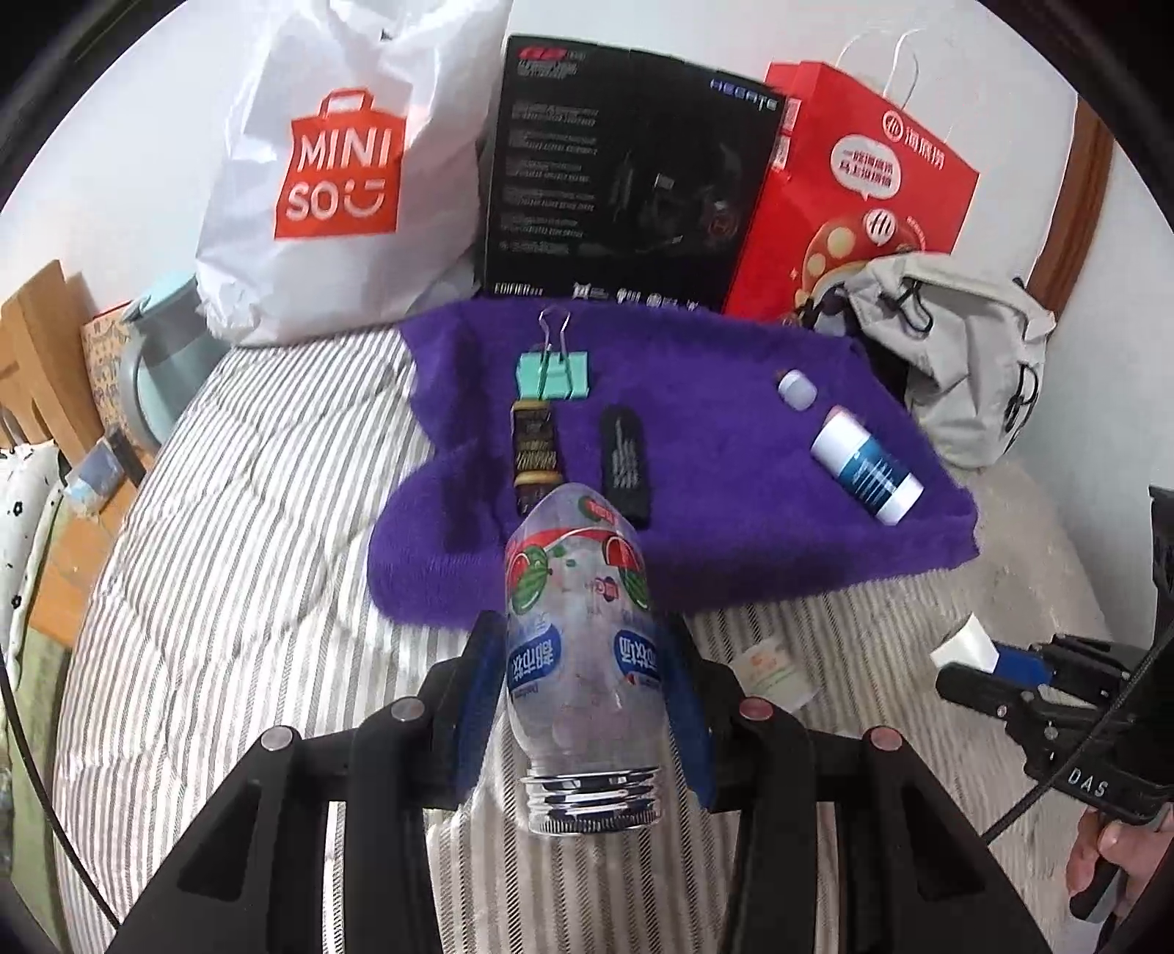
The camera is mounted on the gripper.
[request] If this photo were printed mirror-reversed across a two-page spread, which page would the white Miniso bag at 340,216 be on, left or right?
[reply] Right
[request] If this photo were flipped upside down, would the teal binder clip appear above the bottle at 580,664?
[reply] No
